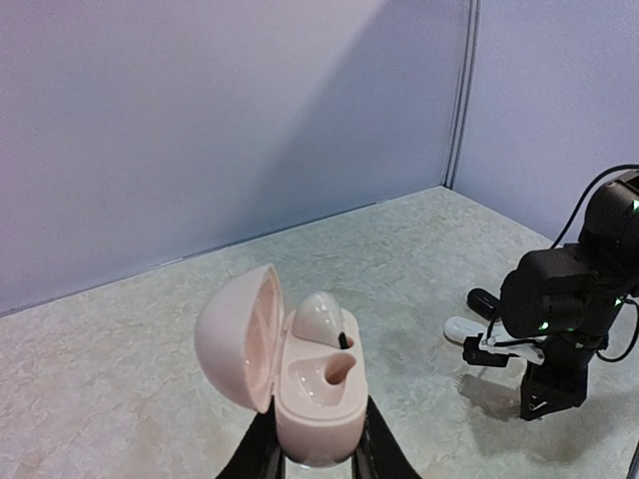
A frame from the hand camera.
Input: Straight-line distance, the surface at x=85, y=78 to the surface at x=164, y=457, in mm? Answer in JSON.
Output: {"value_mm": 490}
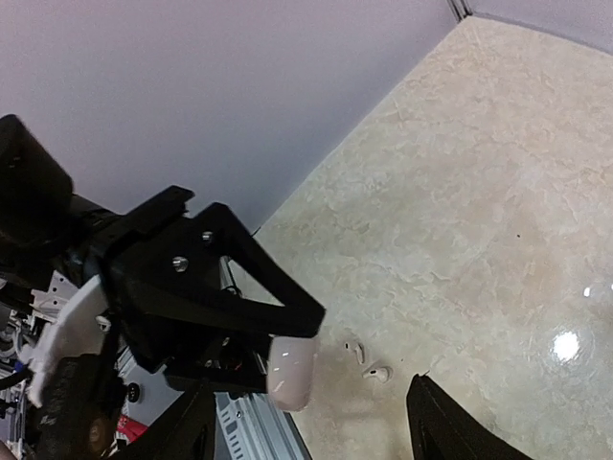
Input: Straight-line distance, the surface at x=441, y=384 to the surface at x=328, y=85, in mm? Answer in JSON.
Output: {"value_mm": 506}
